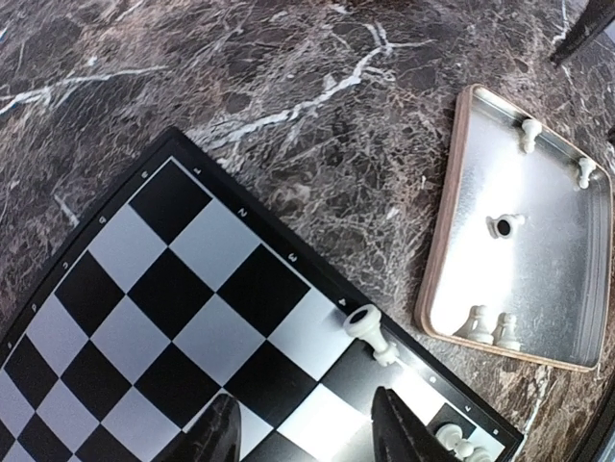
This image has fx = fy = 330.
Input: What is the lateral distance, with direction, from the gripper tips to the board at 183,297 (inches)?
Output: left: 2.2
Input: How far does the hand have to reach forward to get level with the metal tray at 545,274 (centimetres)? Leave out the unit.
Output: 9.5
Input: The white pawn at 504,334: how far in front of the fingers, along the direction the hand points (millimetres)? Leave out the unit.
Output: 65
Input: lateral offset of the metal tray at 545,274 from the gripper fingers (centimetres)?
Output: right: 16.8
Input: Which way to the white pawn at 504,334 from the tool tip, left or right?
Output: right
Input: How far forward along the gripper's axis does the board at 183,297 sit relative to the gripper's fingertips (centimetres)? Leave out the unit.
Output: 5.7
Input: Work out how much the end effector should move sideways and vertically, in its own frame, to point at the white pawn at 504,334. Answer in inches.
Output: right: 4.8 and down: 1.4
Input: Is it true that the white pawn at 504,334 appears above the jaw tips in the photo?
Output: yes
